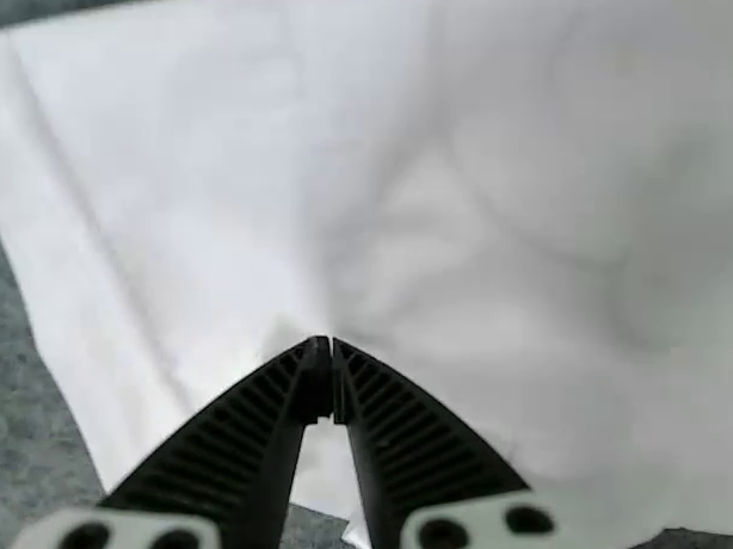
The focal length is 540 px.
Of the white cloth @ (462, 164) and the spot at pixel (269, 505), which is a longer way from the camera?
A: the spot at pixel (269, 505) B: the white cloth @ (462, 164)
B
Tell me how far it is between the white cloth @ (462, 164) and the spot at pixel (129, 65).
A: 74mm B: 150mm
A
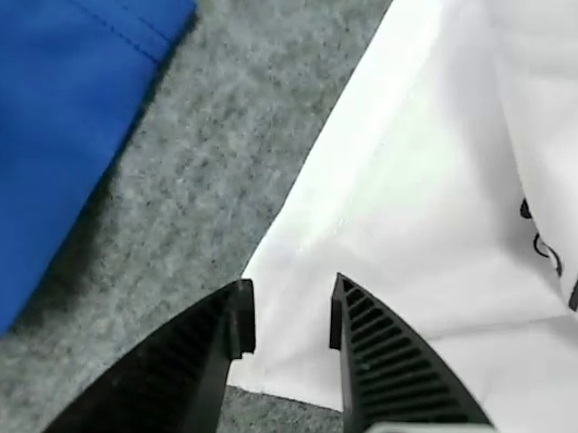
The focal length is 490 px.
Of the spot at pixel (428, 126) and the blue shirt @ (25, 111), which is a longer way from the camera?
A: the blue shirt @ (25, 111) B: the spot at pixel (428, 126)
B
Tell me how far it is between the spot at pixel (245, 360) and the blue shirt @ (25, 111).
A: 92mm B: 159mm C: 274mm D: 473mm
A
